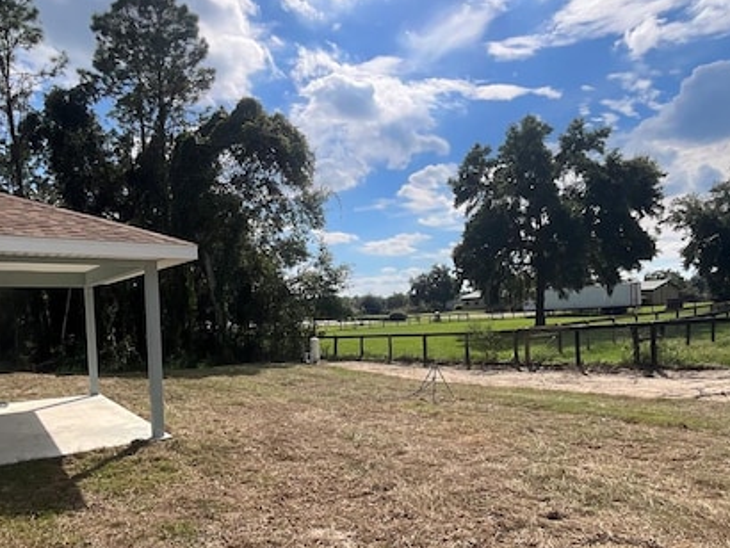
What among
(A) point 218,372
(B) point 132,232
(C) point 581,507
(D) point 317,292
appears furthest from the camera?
(D) point 317,292

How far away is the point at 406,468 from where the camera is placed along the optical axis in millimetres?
4995

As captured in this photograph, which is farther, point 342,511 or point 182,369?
point 182,369

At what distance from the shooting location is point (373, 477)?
187 inches

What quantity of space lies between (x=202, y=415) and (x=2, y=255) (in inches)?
146

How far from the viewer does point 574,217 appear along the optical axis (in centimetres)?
2894

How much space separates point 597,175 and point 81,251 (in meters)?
29.2

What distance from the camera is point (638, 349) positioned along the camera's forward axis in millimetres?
12558

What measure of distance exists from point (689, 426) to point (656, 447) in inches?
54.4

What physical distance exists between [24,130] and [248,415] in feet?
56.2

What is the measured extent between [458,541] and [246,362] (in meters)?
16.2

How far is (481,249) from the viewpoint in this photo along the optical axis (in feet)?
98.4

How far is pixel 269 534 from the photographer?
11.7ft

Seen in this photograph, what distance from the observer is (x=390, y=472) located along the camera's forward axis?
490 centimetres

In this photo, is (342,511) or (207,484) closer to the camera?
(342,511)

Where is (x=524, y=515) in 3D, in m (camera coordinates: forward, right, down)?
(3.73, 1.16, 1.77)

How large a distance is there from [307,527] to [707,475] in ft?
11.4

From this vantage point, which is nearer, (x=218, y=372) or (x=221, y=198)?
(x=218, y=372)

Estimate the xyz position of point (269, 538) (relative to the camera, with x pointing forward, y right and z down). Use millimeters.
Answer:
(3499, -652, 1813)

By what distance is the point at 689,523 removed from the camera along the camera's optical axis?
11.4ft

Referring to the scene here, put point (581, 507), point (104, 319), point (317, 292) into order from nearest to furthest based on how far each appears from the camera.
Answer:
point (581, 507) < point (104, 319) < point (317, 292)

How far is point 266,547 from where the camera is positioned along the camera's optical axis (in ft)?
11.0

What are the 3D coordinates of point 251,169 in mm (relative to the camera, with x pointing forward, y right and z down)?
(19893, -4060, -3645)
